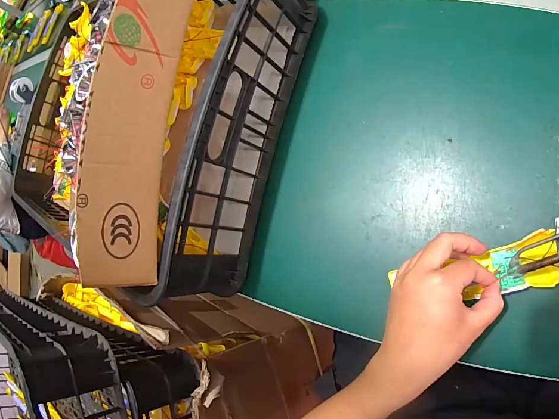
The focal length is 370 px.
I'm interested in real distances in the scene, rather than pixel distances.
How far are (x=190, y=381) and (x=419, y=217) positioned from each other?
36.2cm

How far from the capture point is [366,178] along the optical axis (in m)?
0.376

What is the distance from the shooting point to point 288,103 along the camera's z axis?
0.434 m

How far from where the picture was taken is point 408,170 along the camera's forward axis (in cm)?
35.5

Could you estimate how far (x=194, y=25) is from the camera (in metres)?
0.477

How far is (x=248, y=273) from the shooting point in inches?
17.14

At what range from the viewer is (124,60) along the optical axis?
0.270 metres

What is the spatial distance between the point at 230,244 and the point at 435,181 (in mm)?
250

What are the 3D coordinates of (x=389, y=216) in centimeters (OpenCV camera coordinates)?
(11.1, 0.8, 35.9)

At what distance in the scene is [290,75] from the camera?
429mm

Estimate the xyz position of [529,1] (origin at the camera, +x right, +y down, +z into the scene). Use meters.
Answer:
(0.268, -0.246, 0.294)

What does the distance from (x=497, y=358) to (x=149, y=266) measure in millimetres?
340

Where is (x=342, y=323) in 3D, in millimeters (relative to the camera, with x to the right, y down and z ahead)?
(62, 119, 365)

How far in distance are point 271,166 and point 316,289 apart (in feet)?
0.503

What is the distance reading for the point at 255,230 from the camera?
0.436m

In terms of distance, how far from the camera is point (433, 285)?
0.237m

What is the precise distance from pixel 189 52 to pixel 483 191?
0.422 meters
